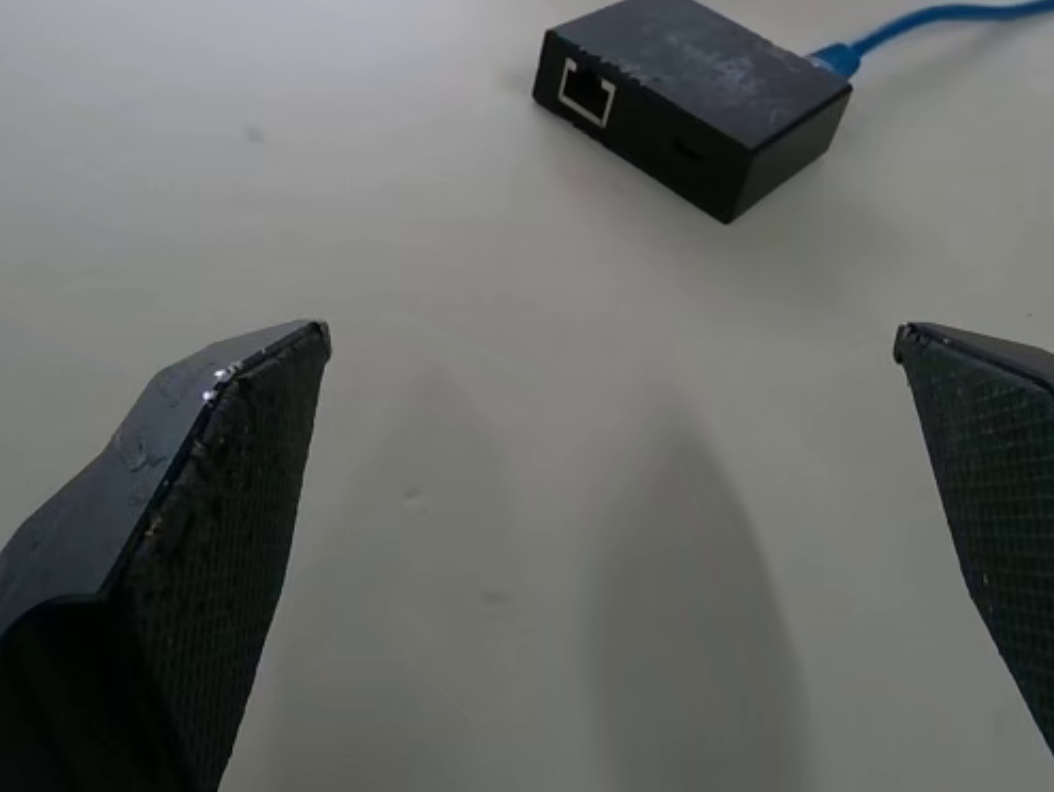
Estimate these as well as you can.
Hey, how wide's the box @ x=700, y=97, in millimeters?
62
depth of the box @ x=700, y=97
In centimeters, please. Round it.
17
